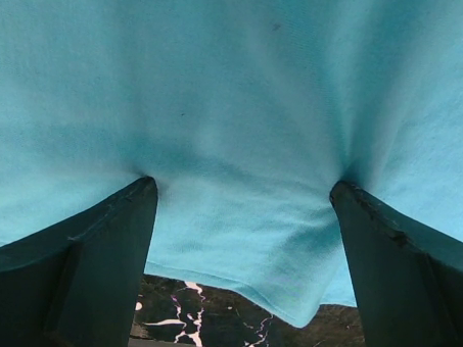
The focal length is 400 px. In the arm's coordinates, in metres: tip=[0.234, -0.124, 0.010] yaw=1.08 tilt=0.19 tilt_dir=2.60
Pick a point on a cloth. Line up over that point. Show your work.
Cloth: at (248, 48)
Going straight down, the gripper lands at: (246, 189)
Error right in the image ≈ 0.000 m
Error up in the image ≈ 0.057 m
Image right, in the arm's axes = (cos(yaw), sin(yaw)) = (cos(1.08), sin(1.08)) = (0.471, 0.882)
Image up, in the arm's axes = (-sin(yaw), cos(yaw)) = (-0.882, 0.471)
Move = error right * image right + error up * image up = 0.000 * (0.471, 0.882) + 0.057 * (-0.882, 0.471) = (-0.050, 0.027) m
New position = tip + move = (0.234, -0.124) + (-0.050, 0.027) = (0.184, -0.097) m
Distance to move = sqrt((-0.050)^2 + 0.027^2) = 0.057 m
Lined up to begin with (within 0.02 m)? 0.057 >= 0.02, so no
